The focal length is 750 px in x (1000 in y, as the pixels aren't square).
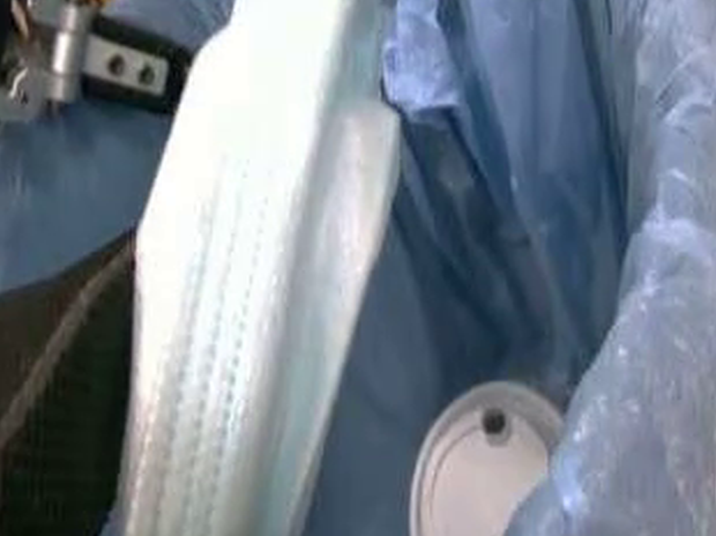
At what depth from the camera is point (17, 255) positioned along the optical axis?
0.240 m

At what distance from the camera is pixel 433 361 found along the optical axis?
0.342 meters

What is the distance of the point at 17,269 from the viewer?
0.789ft

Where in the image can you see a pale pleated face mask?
(264, 331)

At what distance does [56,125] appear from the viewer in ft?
0.792

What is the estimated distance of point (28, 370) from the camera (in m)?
0.088

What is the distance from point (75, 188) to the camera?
0.249 metres
